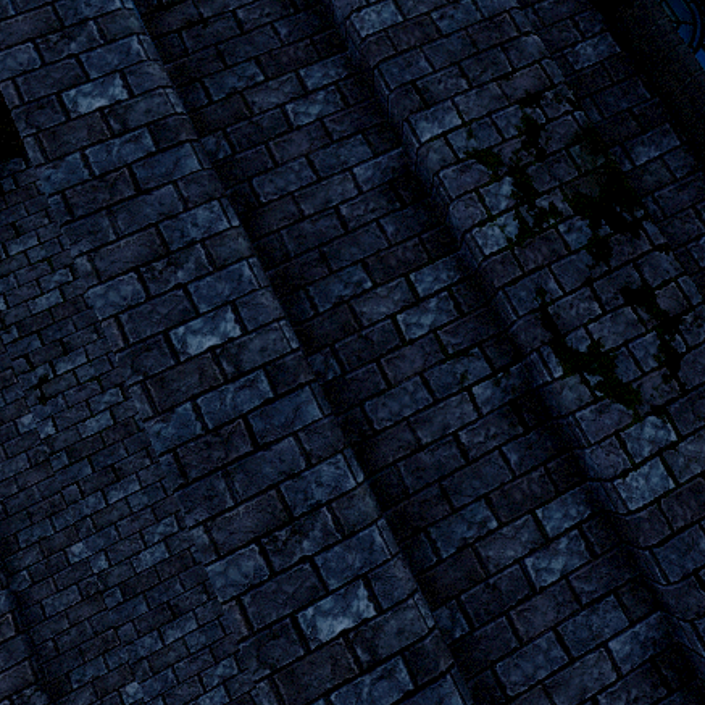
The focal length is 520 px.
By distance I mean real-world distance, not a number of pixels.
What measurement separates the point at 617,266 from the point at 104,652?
19.6 feet

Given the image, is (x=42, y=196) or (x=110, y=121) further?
(x=42, y=196)

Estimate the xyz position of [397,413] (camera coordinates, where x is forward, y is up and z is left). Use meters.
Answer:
(2.85, -0.34, -0.26)

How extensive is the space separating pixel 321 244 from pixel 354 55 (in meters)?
1.23

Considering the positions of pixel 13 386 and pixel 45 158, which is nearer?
pixel 45 158

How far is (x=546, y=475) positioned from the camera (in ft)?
8.94

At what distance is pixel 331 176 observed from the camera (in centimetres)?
316

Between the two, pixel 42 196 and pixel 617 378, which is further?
pixel 42 196

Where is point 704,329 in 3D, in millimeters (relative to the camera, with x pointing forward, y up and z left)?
(2543, 121, -1876)

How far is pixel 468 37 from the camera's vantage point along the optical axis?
2970 mm

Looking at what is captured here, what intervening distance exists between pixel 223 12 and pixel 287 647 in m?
3.70

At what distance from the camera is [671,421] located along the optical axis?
8.07 ft

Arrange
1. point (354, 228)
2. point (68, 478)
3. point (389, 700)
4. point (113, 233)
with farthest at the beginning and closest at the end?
point (68, 478) → point (354, 228) → point (113, 233) → point (389, 700)

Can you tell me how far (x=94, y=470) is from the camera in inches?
233

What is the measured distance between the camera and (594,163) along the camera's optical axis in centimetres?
277

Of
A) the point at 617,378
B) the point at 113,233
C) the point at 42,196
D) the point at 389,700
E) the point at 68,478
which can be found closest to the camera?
the point at 389,700

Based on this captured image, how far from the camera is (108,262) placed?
281cm

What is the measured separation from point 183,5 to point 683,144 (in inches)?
130

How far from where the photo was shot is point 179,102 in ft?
9.91

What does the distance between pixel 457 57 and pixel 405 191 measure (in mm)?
804

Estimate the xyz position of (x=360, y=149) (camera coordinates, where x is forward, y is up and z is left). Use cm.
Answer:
(318, 124, -7)

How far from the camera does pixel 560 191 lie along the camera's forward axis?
9.01ft

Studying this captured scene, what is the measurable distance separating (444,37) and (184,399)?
2.49 meters
